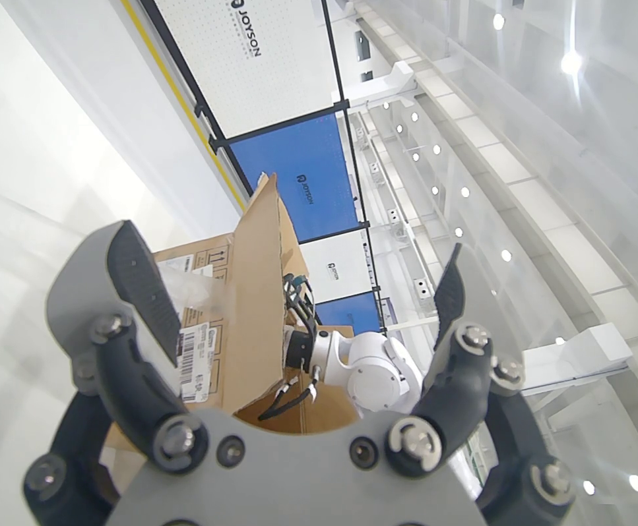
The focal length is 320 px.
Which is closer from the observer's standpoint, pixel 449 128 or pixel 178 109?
pixel 178 109

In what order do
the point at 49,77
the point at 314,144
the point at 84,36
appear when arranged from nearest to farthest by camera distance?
1. the point at 49,77
2. the point at 84,36
3. the point at 314,144

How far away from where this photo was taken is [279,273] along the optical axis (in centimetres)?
28.1

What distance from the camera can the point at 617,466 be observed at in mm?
4335

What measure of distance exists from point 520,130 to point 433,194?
2.45 meters

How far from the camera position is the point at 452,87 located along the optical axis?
19.316ft

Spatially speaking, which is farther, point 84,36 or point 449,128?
point 449,128

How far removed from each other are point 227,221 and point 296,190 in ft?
2.57

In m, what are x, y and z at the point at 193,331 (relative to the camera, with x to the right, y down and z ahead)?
(-0.141, 0.077, 0.354)

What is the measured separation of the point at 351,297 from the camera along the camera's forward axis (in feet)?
14.31

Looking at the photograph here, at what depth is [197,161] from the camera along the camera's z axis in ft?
7.23

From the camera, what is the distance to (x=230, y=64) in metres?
2.04

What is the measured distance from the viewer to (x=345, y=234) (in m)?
3.58

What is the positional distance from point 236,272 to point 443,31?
7.29 m

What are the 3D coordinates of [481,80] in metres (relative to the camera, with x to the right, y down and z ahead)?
(2.847, -3.171, 5.289)

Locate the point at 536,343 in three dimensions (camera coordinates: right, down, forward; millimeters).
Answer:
(3582, 1323, 5465)

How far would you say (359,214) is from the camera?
11.272 feet

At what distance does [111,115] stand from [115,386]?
1751 millimetres

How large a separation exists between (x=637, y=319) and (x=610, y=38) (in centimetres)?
336.8

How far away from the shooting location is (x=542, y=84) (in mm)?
4316

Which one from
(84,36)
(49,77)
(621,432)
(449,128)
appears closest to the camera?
(49,77)

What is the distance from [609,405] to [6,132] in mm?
6254

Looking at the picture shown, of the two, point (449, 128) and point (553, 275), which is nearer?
point (553, 275)
